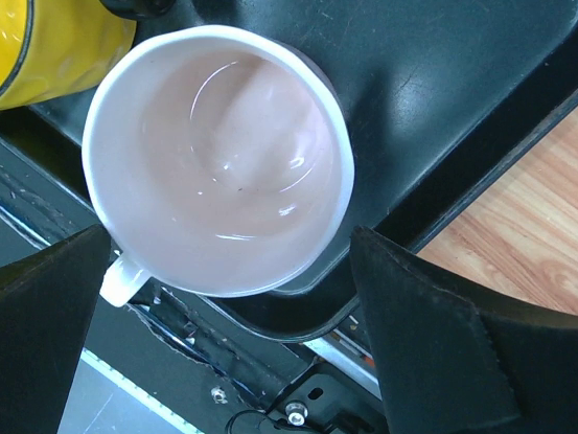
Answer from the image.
object width the pale pink cup (cm) ... 8.6
measured depth of the pale pink cup (cm) ... 16.9
